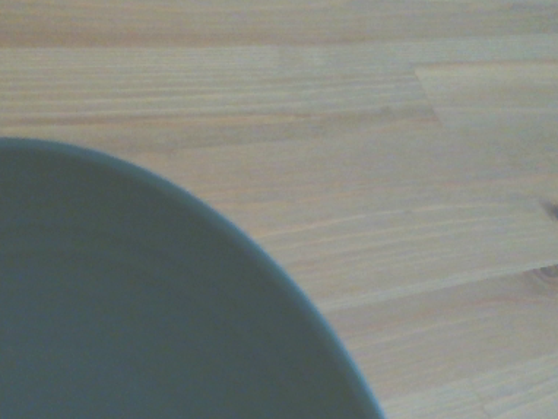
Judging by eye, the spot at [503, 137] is 539 mm from the camera.
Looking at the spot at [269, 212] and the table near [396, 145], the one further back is the table near [396, 145].
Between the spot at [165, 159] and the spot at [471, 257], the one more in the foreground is the spot at [165, 159].
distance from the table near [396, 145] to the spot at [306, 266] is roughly 111 mm
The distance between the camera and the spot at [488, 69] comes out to 571 mm.
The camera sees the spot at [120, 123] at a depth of 402 mm.
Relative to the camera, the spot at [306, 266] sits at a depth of 410 mm.
